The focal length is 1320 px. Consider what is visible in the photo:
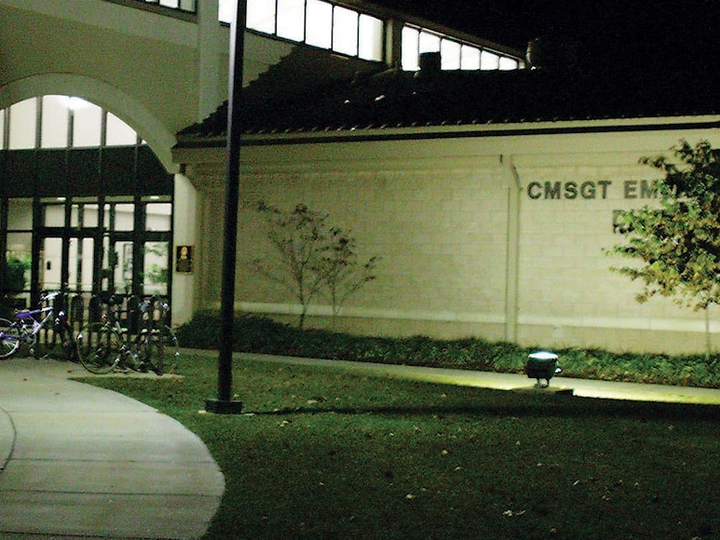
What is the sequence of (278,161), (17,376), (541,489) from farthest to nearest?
(278,161) → (17,376) → (541,489)

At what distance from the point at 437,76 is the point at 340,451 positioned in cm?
1751

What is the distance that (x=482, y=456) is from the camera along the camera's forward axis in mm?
10729

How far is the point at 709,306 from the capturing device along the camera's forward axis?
19096 mm

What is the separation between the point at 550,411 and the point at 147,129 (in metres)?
13.4

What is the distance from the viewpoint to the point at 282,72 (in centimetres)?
2933

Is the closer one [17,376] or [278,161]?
[17,376]

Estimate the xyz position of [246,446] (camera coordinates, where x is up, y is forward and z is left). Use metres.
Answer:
(-1.45, 10.90, 0.94)

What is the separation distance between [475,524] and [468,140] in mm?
13518

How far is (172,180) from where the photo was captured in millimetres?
26553

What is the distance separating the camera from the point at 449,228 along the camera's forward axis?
2123 cm

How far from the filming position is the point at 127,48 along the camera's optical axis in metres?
25.2

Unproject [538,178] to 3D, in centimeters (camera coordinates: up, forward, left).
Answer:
(140, 2054, -266)

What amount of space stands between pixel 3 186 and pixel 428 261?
11.8 meters

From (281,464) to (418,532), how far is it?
2.51 metres

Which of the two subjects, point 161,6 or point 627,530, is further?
point 161,6

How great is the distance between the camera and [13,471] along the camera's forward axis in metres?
9.38

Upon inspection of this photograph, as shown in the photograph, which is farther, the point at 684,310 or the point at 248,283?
the point at 248,283

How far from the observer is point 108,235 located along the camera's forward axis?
2740 cm

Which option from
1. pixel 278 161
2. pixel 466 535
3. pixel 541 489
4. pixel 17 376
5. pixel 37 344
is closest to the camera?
pixel 466 535

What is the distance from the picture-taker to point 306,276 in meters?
22.5

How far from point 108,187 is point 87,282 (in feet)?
6.84

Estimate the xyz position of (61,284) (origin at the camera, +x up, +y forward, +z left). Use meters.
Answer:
(-0.33, 27.94, 6.42)
